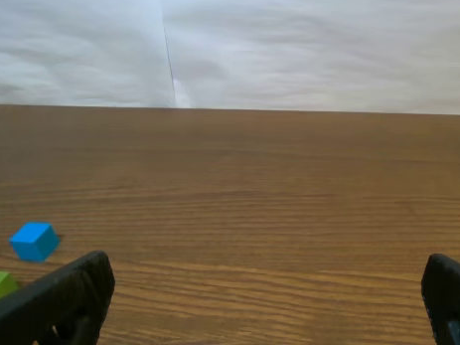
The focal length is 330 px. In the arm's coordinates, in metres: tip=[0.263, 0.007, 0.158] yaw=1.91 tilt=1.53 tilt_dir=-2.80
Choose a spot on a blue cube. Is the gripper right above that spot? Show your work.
Blue cube: pixel (35, 240)
Spot straight below the gripper: below the picture
Gap right in the picture ≈ -0.228 m
Gap up in the picture ≈ 0.160 m
Picture right, in the arm's axes = (cos(yaw), sin(yaw)) = (cos(1.91), sin(1.91)) = (-0.333, 0.943)
Picture up, in the arm's axes = (-sin(yaw), cos(yaw)) = (-0.943, -0.333)
Move = gap right × picture right + gap up × picture up = -0.228 × (-0.333, 0.943) + 0.160 × (-0.943, -0.333) = (-0.075, -0.268) m
Goal = tip + move = (0.263, 0.007) + (-0.075, -0.268) = (0.188, -0.261) m
Length of the move = √((-0.075)² + (-0.268)²) = 0.278 m
Lined up (within 0.02 m)? 0.278 ≥ 0.02, so no
